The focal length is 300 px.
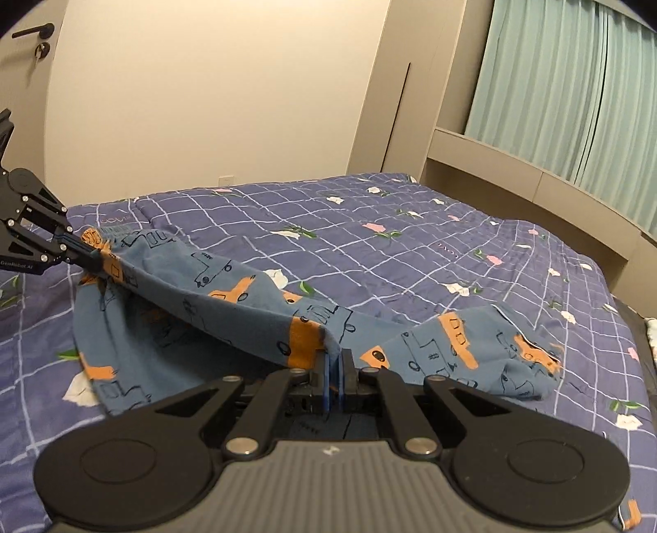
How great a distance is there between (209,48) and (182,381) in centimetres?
144.5

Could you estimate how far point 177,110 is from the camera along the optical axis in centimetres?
107.2

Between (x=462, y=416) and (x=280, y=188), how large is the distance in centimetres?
72.3

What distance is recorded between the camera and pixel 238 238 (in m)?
0.440

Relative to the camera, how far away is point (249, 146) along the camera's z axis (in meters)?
1.447

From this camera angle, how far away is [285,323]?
0.147 meters

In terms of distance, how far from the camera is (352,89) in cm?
171.0

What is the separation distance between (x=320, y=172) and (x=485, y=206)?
1.098 m

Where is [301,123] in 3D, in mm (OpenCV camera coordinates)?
(-179, -934, 1598)

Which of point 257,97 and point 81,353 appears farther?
point 257,97

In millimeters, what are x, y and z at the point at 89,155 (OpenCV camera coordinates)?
(-1011, -536, 879)

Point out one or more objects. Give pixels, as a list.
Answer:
- pants (230, 303)
- door handle (32, 30)

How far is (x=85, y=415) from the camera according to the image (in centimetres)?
15.3

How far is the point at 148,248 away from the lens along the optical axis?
0.281 meters

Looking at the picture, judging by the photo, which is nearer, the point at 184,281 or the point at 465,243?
the point at 184,281

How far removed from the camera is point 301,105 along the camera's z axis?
1.525m

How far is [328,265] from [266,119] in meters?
1.350

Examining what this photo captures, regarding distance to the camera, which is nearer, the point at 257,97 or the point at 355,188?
the point at 355,188
